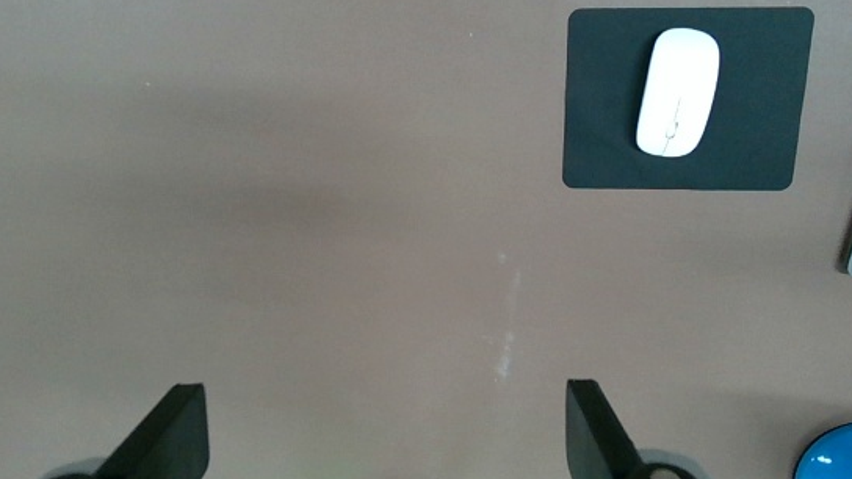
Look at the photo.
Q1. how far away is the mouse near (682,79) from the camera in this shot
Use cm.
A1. 51.8

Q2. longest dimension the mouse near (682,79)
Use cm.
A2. 11.3

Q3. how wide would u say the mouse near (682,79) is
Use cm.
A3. 5.9

